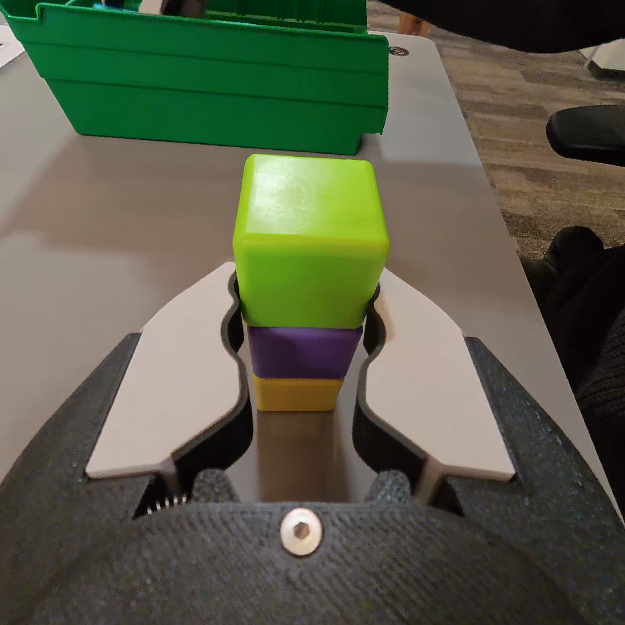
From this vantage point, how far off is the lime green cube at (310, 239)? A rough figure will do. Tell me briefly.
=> It's 89mm away.
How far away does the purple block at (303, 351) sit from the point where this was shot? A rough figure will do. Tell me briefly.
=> Somewhere near 131mm.
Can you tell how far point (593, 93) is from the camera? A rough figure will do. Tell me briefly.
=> Estimated at 2214mm.
